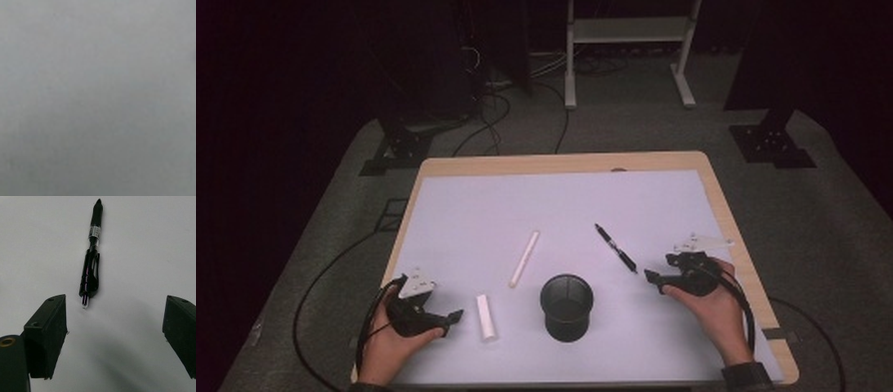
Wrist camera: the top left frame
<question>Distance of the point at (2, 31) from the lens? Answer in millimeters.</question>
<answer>approx. 124 millimeters</answer>
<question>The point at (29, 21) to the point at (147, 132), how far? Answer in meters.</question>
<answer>approx. 0.049 meters</answer>
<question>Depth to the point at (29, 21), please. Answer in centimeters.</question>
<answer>approx. 12.7 centimeters</answer>
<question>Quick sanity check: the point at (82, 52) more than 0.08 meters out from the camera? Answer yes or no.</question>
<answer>yes</answer>
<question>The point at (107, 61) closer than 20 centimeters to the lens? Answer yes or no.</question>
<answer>yes</answer>
